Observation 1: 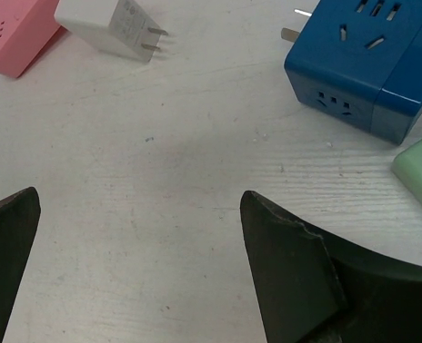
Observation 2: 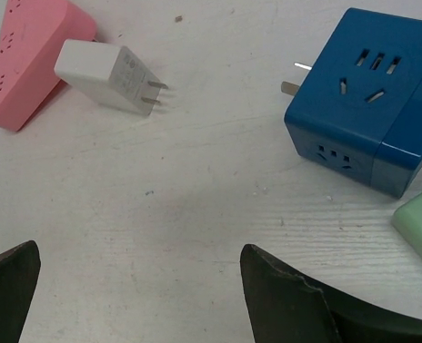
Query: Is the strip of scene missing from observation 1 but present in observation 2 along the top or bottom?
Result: top
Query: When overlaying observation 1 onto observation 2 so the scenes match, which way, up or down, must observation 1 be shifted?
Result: down
